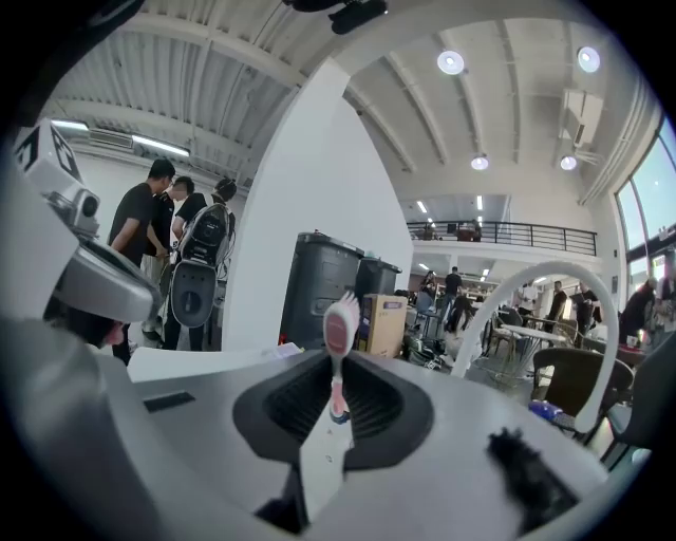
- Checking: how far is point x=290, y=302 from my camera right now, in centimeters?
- Estimated at 106.5 cm.
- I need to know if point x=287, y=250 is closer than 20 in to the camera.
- No.
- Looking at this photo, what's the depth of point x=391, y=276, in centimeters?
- It's about 178.5 cm away.
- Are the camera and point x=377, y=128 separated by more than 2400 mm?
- Yes.
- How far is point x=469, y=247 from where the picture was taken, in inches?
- It's about 179.0 in away.
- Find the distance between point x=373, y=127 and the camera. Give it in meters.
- Roughly 4.351 m from the viewpoint.
